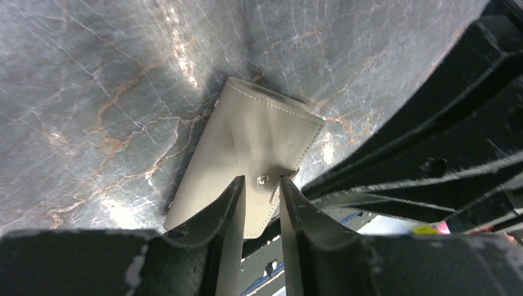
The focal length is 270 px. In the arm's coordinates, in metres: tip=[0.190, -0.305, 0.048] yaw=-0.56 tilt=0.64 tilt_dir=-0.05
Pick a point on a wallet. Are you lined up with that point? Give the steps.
Wallet: pixel (262, 129)
Going straight down, the gripper lands at: (244, 163)
Gap right in the image: about 0.011 m
Gap up in the image: about 0.021 m
Image right, in the arm's axes = (cos(yaw), sin(yaw)) = (cos(-0.56), sin(-0.56)) = (0.847, -0.531)
Image up, in the arm's axes = (-sin(yaw), cos(yaw)) = (0.531, 0.847)
Move = gap right * image right + gap up * image up = 0.011 * (0.847, -0.531) + 0.021 * (0.531, 0.847) = (0.020, 0.012) m
Target = tip + move = (0.190, -0.305) + (0.020, 0.012) = (0.210, -0.293) m
Distance to move = sqrt(0.020^2 + 0.012^2) = 0.023 m
Lined up (within 0.02 m)? 0.023 >= 0.02, so no
